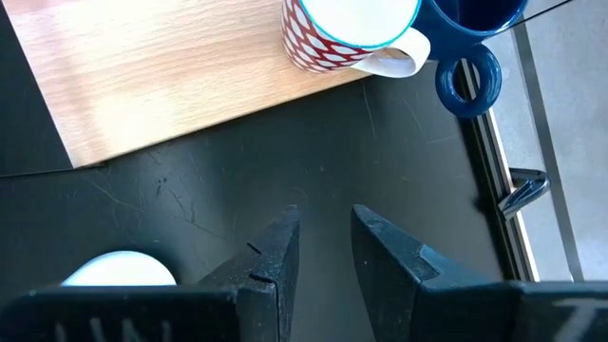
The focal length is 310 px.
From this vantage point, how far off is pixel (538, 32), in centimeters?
About 144.7 cm.

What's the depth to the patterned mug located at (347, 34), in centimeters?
The patterned mug located at (347, 34) sits about 18.9 cm away.

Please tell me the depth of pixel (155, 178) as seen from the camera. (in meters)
The camera is 0.306 m from pixel (155, 178).

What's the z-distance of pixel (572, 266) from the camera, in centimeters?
156.9 cm, roughly.

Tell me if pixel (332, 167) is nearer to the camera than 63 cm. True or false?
true

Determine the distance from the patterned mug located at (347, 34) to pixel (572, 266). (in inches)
Best guess: 79.4 in.

